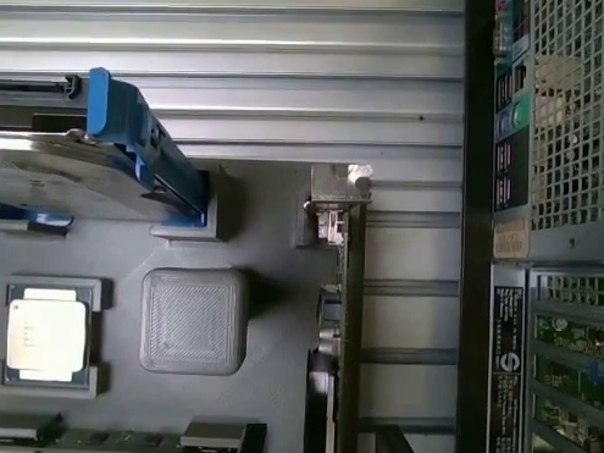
Q1. Between the surface at 7,271 and the surface at 583,379, how far is it?
A1. About 12.7 inches

Q2. The surface at 358,200 vs the surface at 433,95: is the first one nearer the camera? Answer yes or no.
A2. Yes

Q3. Need depth of the surface at 293,25 from the camera.
A3. About 11.5 inches

Q4. camera to the surface at 345,155 distance pls
A4. About 11.2 inches

Q5. How far from the camera would you say the surface at 583,379 is?
A5. About 10.0 inches

Q6. i need the depth for the surface at 7,271
A6. About 10.4 inches

Q7. Tell me how far into the scene the surface at 334,36 sits, measured from the camera.
A7. About 11.5 inches

Q8. How far is it from the surface at 334,36 over to the surface at 293,25?
A8. About 1.0 inches

